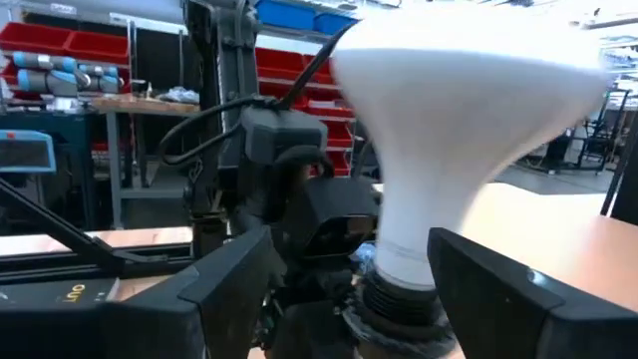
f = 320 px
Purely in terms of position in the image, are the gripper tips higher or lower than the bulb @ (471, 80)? lower
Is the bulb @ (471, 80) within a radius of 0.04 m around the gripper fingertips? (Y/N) N
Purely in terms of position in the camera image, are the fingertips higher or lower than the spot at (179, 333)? higher
